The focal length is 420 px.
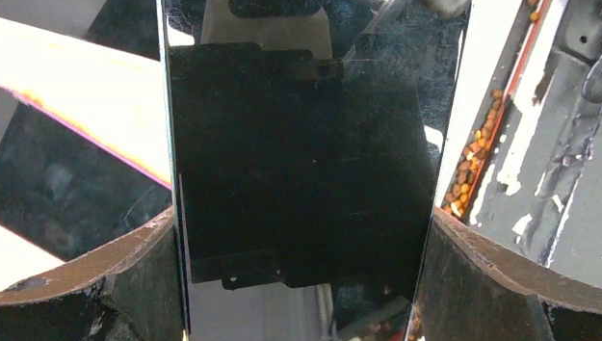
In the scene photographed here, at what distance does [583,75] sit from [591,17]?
1.64 inches

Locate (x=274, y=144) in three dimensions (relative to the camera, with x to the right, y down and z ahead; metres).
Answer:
(-0.007, -0.007, 0.102)

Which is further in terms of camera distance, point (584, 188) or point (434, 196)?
point (584, 188)

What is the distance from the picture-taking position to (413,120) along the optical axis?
10.4 centimetres

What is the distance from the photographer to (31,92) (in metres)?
0.256

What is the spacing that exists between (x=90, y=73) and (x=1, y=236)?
0.366 ft

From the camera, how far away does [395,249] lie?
0.120 m

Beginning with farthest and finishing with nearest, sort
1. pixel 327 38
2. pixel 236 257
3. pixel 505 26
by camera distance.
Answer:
pixel 505 26, pixel 236 257, pixel 327 38

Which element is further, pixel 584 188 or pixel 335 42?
pixel 584 188

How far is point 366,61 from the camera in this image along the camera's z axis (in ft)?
0.313

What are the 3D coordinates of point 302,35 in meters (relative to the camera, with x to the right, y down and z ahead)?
(0.000, -0.030, 0.091)

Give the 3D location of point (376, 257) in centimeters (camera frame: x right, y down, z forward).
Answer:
(2.2, 2.5, 12.0)

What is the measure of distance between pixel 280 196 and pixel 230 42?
4.0 centimetres

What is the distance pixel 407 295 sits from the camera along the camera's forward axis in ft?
0.416

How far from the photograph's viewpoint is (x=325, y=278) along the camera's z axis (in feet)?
0.396

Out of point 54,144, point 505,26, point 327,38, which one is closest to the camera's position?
point 327,38

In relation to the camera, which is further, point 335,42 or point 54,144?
point 54,144

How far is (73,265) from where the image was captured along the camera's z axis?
8.8 centimetres

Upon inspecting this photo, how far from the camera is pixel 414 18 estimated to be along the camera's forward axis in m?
0.092

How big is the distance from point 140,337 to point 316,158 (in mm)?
56

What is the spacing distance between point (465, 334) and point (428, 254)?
3.0 cm

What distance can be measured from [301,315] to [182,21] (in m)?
0.087

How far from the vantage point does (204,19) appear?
0.288 ft
